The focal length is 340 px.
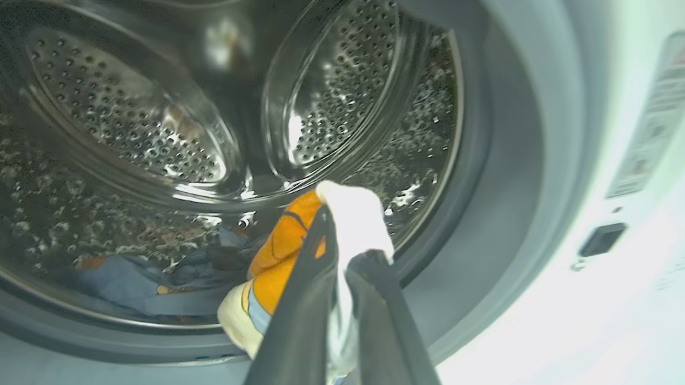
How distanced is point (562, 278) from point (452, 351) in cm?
8.1

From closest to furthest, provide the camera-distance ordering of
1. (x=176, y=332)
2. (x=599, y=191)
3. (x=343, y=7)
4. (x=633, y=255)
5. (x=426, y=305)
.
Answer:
(x=599, y=191) → (x=633, y=255) → (x=426, y=305) → (x=176, y=332) → (x=343, y=7)

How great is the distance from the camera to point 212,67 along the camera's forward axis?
407 millimetres

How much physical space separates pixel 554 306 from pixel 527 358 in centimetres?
6.9

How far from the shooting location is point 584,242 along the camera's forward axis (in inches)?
6.24

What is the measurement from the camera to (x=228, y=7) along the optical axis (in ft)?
1.225

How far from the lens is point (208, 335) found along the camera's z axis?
0.293 metres

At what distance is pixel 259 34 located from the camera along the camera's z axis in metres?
0.391

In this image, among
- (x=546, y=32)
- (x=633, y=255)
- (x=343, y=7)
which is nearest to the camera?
(x=546, y=32)

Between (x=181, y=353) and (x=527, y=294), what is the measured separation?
261mm

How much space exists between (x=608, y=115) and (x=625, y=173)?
1.48 inches

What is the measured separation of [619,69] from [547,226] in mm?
66

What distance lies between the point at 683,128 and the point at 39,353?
370 mm

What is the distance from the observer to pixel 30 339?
0.225m

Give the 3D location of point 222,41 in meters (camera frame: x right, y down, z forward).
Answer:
(-0.140, -0.176, 0.389)

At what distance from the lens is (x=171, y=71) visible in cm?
40.7

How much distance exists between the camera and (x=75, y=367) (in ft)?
0.787

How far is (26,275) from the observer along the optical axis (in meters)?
0.244

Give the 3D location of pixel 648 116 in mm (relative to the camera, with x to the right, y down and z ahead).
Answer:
(108, -27, 113)

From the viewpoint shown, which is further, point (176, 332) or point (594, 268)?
point (176, 332)

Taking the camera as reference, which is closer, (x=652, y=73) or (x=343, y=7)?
(x=652, y=73)

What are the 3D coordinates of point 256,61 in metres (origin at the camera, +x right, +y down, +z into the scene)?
(-0.104, -0.159, 0.407)

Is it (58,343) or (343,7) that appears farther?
(343,7)
